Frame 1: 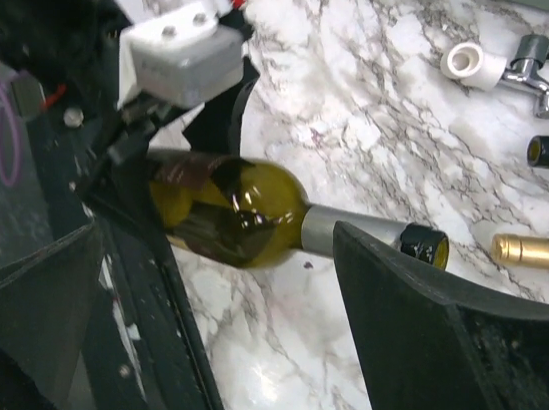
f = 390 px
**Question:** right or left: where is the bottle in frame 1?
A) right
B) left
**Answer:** A

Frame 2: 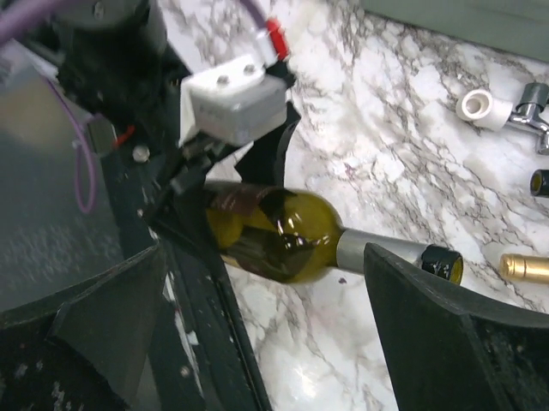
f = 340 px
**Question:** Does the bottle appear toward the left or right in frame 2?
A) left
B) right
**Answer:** B

